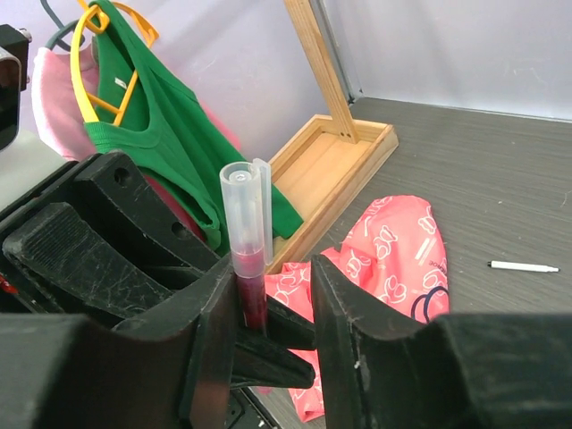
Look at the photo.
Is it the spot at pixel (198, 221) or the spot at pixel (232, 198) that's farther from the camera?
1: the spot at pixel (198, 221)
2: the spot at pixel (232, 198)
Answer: 1
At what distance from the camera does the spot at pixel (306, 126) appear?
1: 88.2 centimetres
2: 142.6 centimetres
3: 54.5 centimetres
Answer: 1
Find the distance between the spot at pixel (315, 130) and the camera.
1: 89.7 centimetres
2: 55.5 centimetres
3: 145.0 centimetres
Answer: 1
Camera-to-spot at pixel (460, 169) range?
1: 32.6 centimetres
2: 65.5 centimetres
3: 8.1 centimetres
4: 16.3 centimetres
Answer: 2
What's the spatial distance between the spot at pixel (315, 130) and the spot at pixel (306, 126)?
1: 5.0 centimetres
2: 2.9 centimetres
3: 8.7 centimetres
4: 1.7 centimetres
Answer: 2
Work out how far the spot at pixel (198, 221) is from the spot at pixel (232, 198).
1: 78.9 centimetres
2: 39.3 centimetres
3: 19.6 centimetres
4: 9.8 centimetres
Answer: 2
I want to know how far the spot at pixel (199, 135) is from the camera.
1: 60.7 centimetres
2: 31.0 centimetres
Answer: 1
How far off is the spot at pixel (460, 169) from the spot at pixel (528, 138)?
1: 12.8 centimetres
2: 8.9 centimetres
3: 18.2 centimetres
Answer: 1
